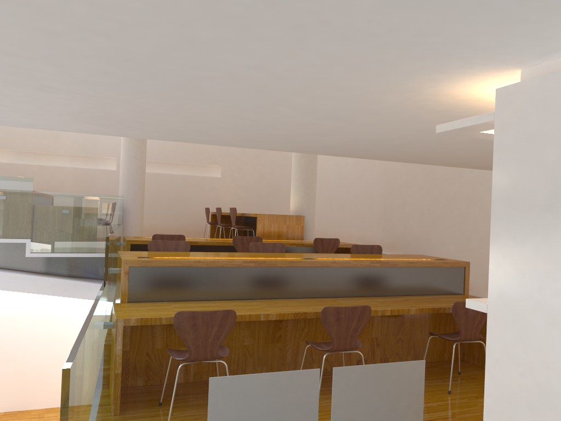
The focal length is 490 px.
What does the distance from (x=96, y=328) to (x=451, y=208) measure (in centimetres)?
563

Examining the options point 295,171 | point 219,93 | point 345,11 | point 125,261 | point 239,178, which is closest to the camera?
point 345,11

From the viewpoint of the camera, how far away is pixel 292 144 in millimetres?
1769

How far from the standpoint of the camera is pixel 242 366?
382 centimetres

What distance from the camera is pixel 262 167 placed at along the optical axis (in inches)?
437

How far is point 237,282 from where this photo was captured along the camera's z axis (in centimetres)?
385

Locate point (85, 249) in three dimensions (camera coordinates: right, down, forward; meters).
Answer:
(-2.55, 0.50, 6.34)

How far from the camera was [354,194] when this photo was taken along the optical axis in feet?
31.7

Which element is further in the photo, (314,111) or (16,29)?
(314,111)

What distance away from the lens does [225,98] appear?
3.61ft

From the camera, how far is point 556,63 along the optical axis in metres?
0.75

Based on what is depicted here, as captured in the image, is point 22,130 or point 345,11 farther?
point 22,130

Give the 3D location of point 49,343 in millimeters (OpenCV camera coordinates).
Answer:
(-4551, 2612, 9552)

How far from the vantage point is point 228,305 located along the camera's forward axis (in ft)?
11.8

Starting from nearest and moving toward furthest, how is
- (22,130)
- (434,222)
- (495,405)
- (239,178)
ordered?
(495,405)
(434,222)
(22,130)
(239,178)

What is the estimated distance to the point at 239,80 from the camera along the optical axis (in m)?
0.95

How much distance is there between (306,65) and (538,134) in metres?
0.39

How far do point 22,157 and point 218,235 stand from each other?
13.6 ft

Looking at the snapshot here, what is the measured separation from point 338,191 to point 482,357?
622 cm

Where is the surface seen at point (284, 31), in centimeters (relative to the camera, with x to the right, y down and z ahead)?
(1, -25, 68)

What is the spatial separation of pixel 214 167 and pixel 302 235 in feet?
13.5

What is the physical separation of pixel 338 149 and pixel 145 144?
7.11 metres
